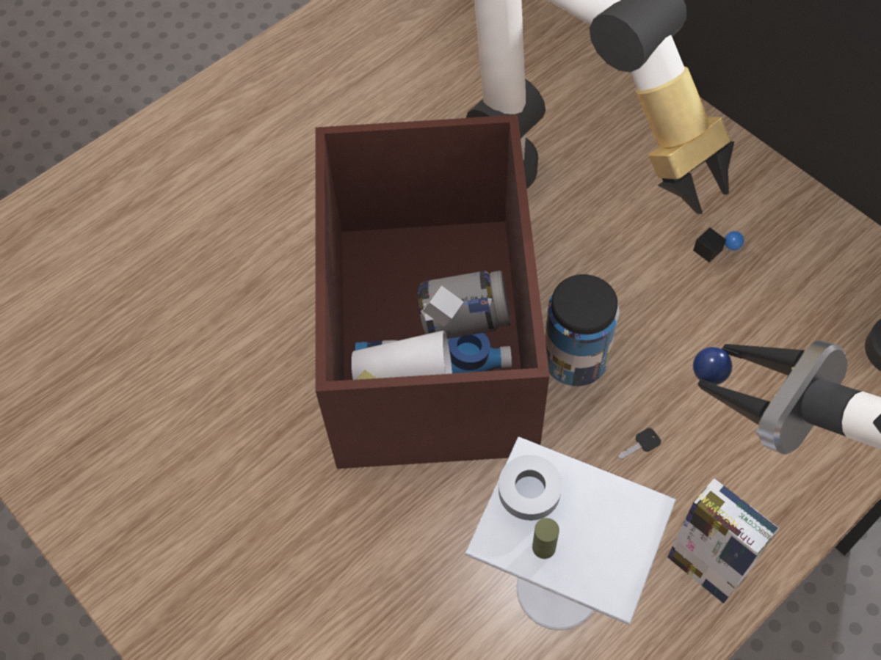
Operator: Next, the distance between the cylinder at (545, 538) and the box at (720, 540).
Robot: About 24 cm, straight-line.
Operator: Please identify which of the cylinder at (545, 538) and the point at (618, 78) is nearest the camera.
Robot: The cylinder at (545, 538) is closer.
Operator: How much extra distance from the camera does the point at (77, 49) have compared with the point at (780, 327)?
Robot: Looks like 153 cm.
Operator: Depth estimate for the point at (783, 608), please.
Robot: 220 cm or so.
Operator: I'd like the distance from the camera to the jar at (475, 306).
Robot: Its depth is about 134 cm.
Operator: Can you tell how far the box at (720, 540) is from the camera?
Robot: 119 cm or so.
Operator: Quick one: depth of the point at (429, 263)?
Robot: 156 cm or so.
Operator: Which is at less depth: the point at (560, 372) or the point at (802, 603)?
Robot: the point at (560, 372)
